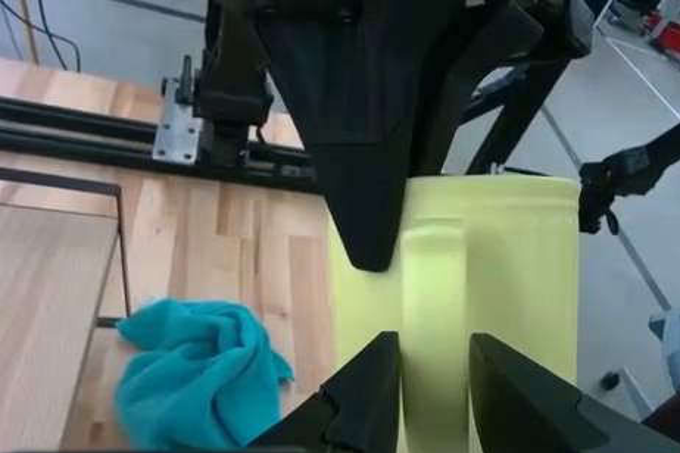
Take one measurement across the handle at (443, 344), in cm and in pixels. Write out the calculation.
Physical size ≈ 1.4 cm
Edges: (401, 345), (467, 344)
Size in the image = √((467 − 401)² + (345 − 344)²) = 66 px
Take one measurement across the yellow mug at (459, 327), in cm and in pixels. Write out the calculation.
Physical size ≈ 6.9 cm
Edges: (334, 327), (576, 327)
Size in the image = 576 − 334 = 242 px
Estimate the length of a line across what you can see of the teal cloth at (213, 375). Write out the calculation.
Physical size ≈ 14.8 cm
Edges: (124, 373), (292, 377)
Size in the image = √((292 − 124)² + (377 − 373)²) = 168 px
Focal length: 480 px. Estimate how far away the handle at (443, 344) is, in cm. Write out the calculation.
Depth = focal length × physical size ÷ size in the image = 480 × 1.4 ÷ 66 = 10.2 cm
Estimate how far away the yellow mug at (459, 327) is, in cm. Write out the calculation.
Depth = focal length × physical size ÷ size in the image = 480 × 6.9 ÷ 242 = 13.7 cm
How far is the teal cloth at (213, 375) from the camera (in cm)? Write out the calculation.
Depth = focal length × physical size ÷ size in the image = 480 × 14.8 ÷ 168 = 42.3 cm
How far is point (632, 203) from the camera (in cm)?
276.5
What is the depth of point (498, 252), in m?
0.13
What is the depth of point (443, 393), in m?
0.10
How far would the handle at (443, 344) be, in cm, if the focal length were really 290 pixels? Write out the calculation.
Depth = focal length × physical size ÷ size in the image = 290 × 1.4 ÷ 66 = 6.2 cm
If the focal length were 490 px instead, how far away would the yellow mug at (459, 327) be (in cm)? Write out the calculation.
Depth = focal length × physical size ÷ size in the image = 490 × 6.9 ÷ 242 = 14.0 cm
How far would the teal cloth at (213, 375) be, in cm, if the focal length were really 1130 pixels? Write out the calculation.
Depth = focal length × physical size ÷ size in the image = 1130 × 14.8 ÷ 168 = 99.5 cm
